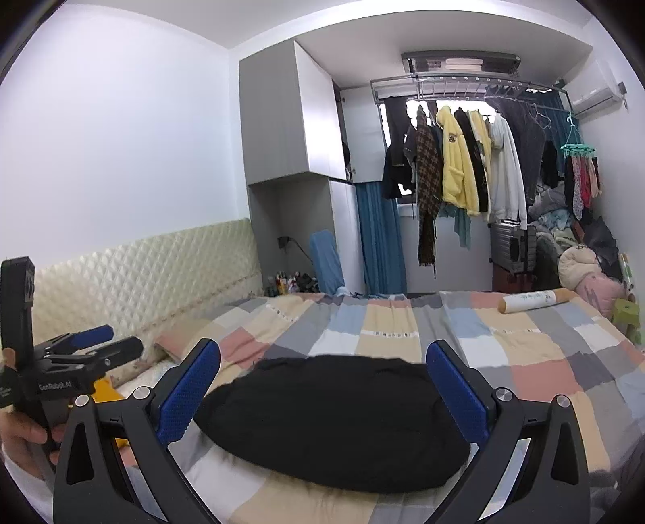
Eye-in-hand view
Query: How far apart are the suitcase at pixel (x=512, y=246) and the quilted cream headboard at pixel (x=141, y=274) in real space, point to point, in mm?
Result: The 3D distance between the suitcase at pixel (x=512, y=246) and the quilted cream headboard at pixel (x=141, y=274) comes to 2420 millimeters.
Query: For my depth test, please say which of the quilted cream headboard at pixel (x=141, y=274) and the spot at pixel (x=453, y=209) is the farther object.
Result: Of the two, the quilted cream headboard at pixel (x=141, y=274) and the spot at pixel (x=453, y=209), the farther is the spot at pixel (x=453, y=209).
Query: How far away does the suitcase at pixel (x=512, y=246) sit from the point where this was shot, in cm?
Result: From the lens, the suitcase at pixel (x=512, y=246) is about 155.7 centimeters away.
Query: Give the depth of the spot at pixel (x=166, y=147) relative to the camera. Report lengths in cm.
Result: Relative to the camera, the spot at pixel (x=166, y=147) sits at a depth of 99.7 centimeters.
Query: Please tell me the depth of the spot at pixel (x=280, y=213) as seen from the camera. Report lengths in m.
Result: The spot at pixel (x=280, y=213) is at a depth of 1.884 meters.
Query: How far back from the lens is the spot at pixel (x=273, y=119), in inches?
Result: The spot at pixel (x=273, y=119) appears at a camera distance of 52.8 inches.
